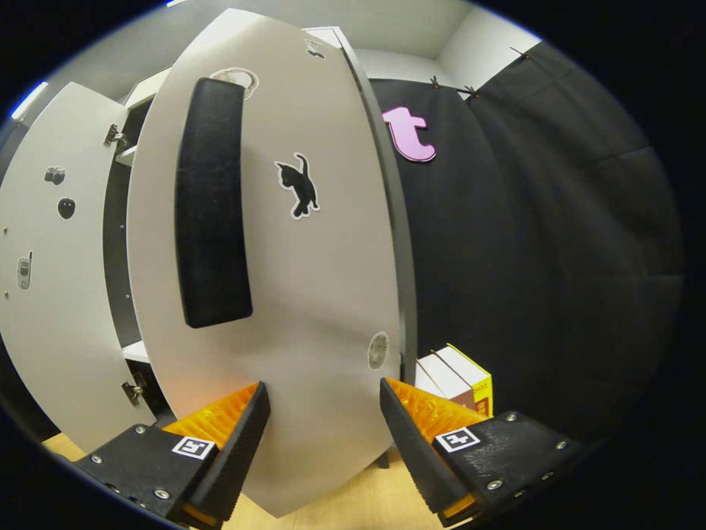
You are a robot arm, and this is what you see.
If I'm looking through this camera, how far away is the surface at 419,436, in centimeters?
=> Around 7.7 cm.
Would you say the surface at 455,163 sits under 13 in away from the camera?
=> no
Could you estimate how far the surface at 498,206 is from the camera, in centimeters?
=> 82.5 cm from the camera.
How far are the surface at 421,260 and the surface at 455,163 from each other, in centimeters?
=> Somewhere around 47.5 cm.
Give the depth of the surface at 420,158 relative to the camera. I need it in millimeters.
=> Depth: 825 mm.
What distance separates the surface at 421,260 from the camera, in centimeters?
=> Roughly 80.4 cm.
